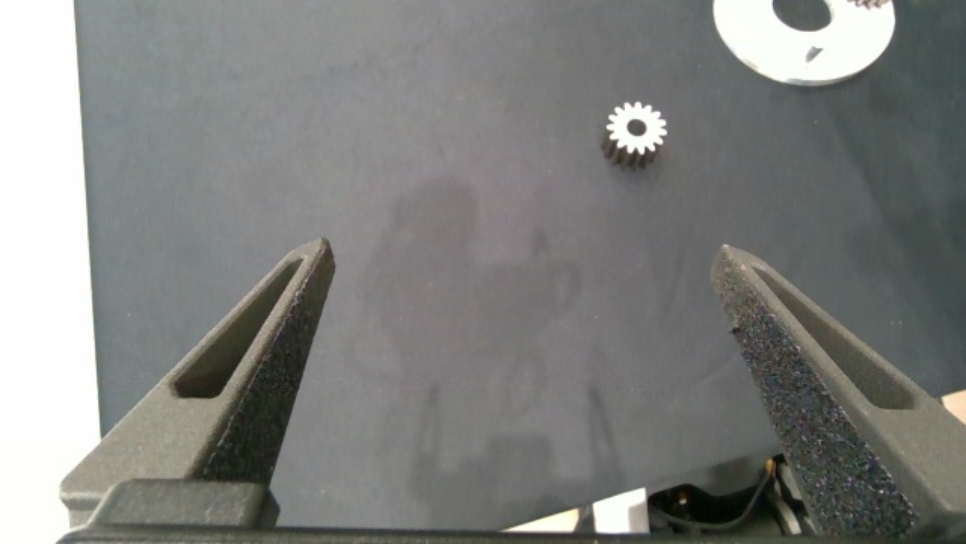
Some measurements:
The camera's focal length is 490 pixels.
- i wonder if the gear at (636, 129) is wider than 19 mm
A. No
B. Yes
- B.
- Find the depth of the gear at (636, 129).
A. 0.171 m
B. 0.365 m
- B.
